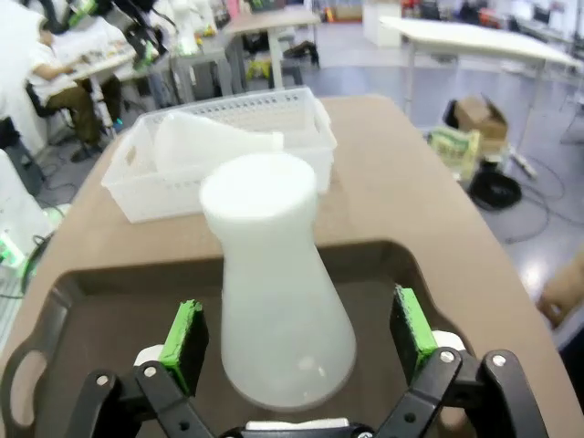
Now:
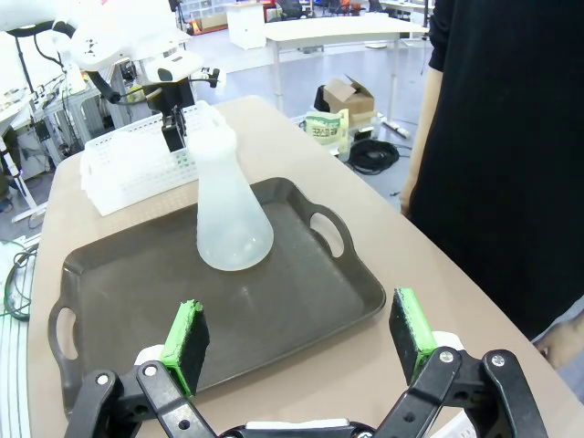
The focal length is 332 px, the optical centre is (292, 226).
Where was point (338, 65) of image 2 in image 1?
[471, 83]
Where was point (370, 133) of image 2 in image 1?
[496, 165]
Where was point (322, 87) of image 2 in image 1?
[454, 101]
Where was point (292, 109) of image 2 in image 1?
[419, 118]
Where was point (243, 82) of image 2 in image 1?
[371, 79]
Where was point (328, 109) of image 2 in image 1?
[457, 127]
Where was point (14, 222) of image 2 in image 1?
hidden
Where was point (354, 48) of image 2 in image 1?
[489, 67]
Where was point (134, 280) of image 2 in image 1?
[126, 349]
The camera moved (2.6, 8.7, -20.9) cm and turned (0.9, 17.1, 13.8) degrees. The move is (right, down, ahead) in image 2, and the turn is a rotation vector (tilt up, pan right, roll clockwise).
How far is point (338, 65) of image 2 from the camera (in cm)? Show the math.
Same point in image 1: (471, 83)
Lens distortion: too large to triangulate
Depth ~ 398.9 cm
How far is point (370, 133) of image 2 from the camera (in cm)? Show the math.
Same point in image 1: (496, 165)
Lens distortion: too large to triangulate
Depth ~ 227.4 cm
